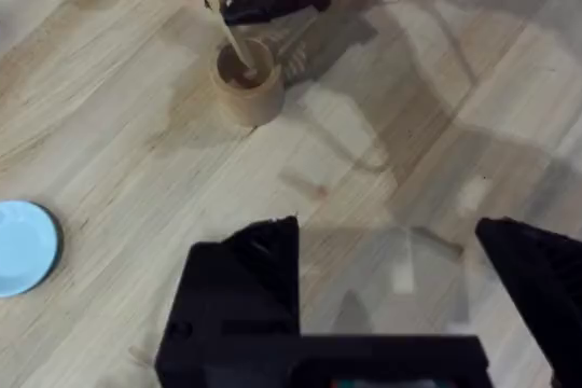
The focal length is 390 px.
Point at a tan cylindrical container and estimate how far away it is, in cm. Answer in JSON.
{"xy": [249, 95], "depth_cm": 30.3}
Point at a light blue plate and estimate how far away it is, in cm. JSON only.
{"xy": [9, 237], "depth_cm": 33.0}
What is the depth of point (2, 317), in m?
0.320
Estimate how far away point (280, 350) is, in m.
0.096
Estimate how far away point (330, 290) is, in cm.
33.0
